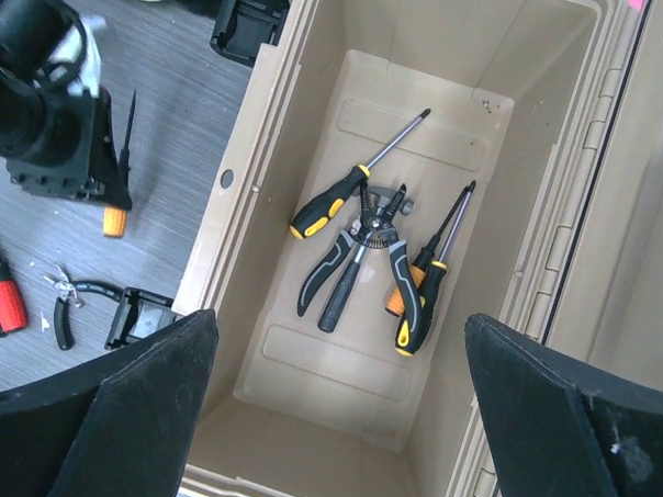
In camera coordinates, the toolbox at column 274, row 121 has a depth of 316 mm.
For the fingers to line up with the toolbox at column 274, row 121, the hand should shift 50 mm left.
